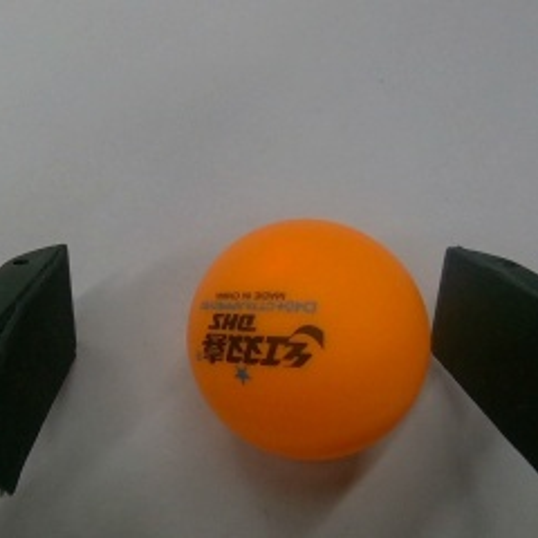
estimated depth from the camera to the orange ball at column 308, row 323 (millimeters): 66
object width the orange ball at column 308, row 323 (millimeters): 36
